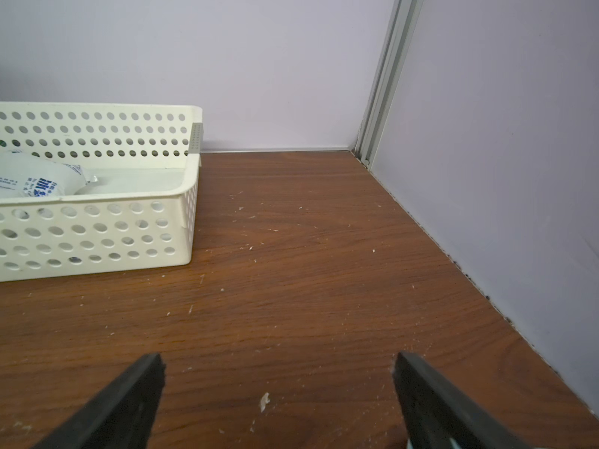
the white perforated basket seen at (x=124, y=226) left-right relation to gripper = left
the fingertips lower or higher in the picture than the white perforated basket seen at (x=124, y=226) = lower
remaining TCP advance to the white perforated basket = 120 millimetres
